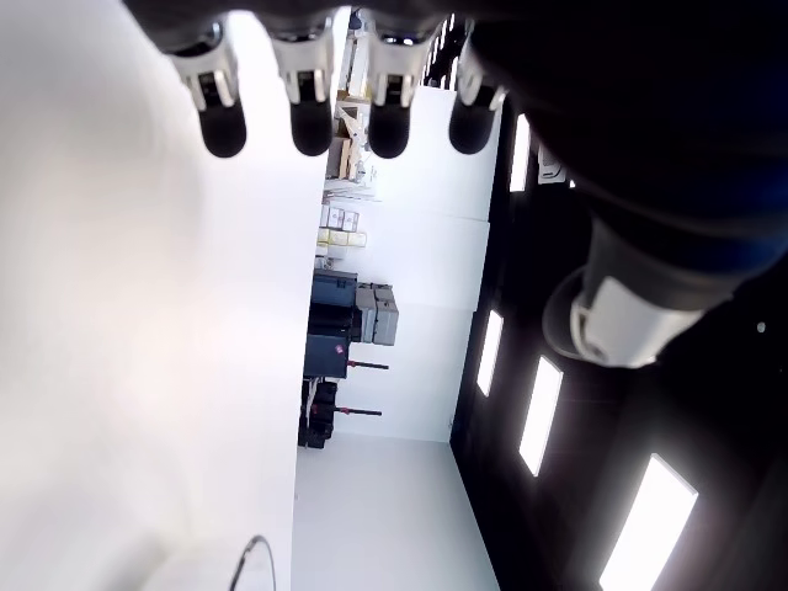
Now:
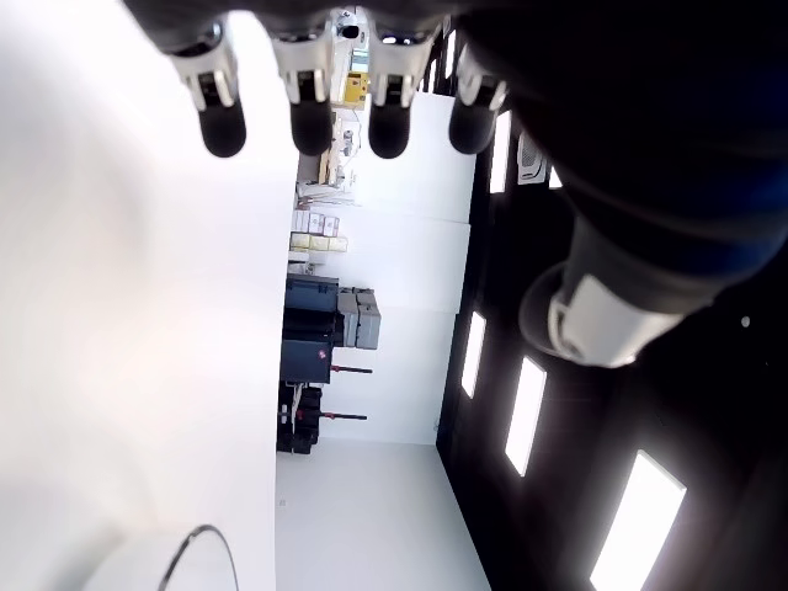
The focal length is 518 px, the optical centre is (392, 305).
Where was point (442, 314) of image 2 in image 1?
[460, 312]
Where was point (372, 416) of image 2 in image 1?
[386, 412]
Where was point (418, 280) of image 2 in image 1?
[436, 277]
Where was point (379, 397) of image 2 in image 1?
[395, 393]
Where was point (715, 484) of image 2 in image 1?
[727, 489]
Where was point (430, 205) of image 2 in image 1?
[450, 202]
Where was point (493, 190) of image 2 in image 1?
[513, 188]
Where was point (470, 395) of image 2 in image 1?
[486, 394]
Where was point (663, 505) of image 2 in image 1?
[674, 509]
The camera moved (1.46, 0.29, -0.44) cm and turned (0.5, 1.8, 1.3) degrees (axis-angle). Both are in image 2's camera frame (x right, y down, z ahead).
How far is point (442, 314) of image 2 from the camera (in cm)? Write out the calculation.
Match in image 1: (460, 312)
Lens distortion: small
Without the rotation = (460, 312) rotated by (-0.5, -1.8, -1.3) degrees = (444, 315)
Shift in x = 444 - 442 = 2 px, too small to triangulate
Estimated depth ≈ 423.7 cm
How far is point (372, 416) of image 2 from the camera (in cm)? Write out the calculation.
Match in image 1: (386, 412)
Lens distortion: small
Without the rotation = (386, 412) rotated by (-0.5, -1.8, -1.3) degrees = (372, 417)
Shift in y = 417 - 416 = 1 px, too small to triangulate
Estimated depth ≈ 433.0 cm
